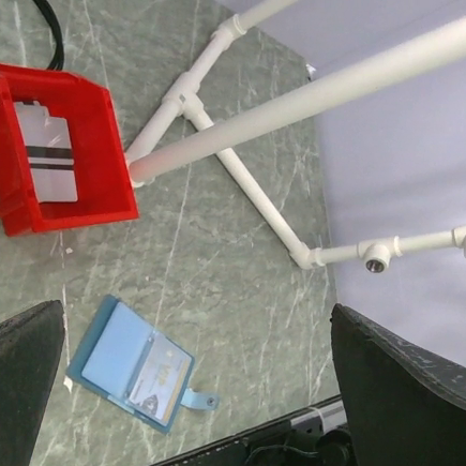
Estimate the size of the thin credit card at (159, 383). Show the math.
Actual size: about 9.2 cm
Endpoints: (147, 415), (174, 344)
Apparent size = sqrt((174 - 147)^2 + (415 - 344)^2) = 76 px
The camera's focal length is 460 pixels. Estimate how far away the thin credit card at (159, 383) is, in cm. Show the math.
Distance = focal length * actual size / apparent size = 460 * 9.2 / 76 = 55.7 cm
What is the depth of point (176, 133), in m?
0.665
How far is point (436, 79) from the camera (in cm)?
86.7
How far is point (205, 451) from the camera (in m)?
0.615
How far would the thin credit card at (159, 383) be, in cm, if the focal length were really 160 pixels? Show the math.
Distance = focal length * actual size / apparent size = 160 * 9.2 / 76 = 19.4 cm
